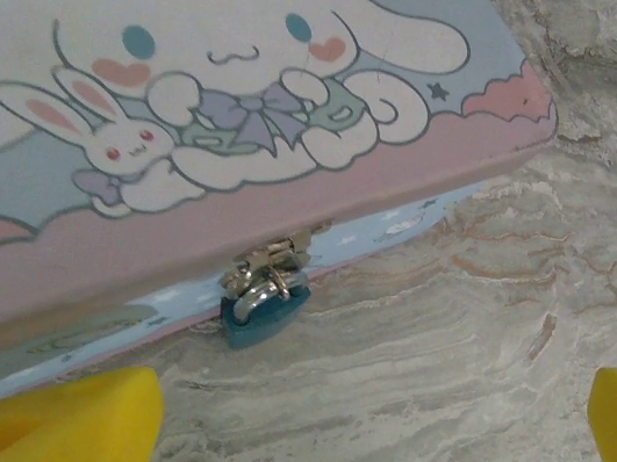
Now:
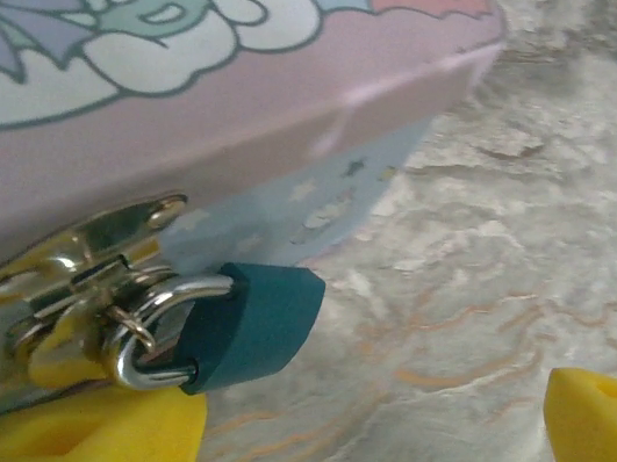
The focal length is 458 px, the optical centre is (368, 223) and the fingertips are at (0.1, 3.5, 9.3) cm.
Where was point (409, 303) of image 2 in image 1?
[471, 219]
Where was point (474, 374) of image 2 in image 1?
[504, 275]
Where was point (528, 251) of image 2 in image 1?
[564, 209]
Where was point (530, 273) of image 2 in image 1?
[562, 224]
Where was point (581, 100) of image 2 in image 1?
out of view
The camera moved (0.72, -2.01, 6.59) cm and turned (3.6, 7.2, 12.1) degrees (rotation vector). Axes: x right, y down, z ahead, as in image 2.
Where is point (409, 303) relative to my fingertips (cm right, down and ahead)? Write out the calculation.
Same point in image 1: (471, 219)
Lens distortion: small
Corrected for the turn = (471, 219) rotated by (-3.6, -7.2, -12.1) degrees = (412, 232)
Shift in y = 232 - 303 = -71 px
Pixels from centre = 232 - 223 = 9 px
Depth = (focal length · move down - pixels from centre · move ahead) / shift = (458 · (-2.01) - 9 · 6.59) / (-71) = (-920.58 - 59.31) / (-71) = -979.89 / (-71) = 13.8 cm
Right of the camera = (x - centre x) · depth / focal length = (409 - 368) · 13.8 / 458 = 1.2 cm
Down from the camera = (y - centre y) · depth / focal length = (303 - 223) · 13.8 / 458 = 2.4 cm
Offset = (right, down, depth) - fingertips = (1.2, 2.4, 13.8) - (0.1, 3.5, 9.3) = (1.1, -1.1, 4.5) cm
Is that point where the fingertips would close? no
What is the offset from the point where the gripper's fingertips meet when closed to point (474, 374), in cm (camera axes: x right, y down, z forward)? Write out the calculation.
Same point in image 1: (504, 275)
Lens distortion: small
Corrected for the turn = (504, 275) rotated by (-3.6, -7.2, -12.1) degrees = (455, 279)
Shift in y = 279 - 374 = -95 px
Pixels from centre = 279 - 223 = 56 px
Depth = (focal length · move down - pixels from centre · move ahead) / shift = (458 · (-2.01) - 56 · 6.59) / (-95) = (-920.58 - 369.04) / (-95) = -1289.62 / (-95) = 13.6 cm
Right of the camera = (x - centre x) · depth / focal length = (474 - 368) · 13.6 / 458 = 3.1 cm
Down from the camera = (y - centre y) · depth / focal length = (374 - 223) · 13.6 / 458 = 4.5 cm
Offset = (right, down, depth) - fingertips = (3.1, 4.5, 13.6) - (0.1, 3.5, 9.3) = (3.0, 1.0, 4.3) cm
Is that point where the fingertips would close? no
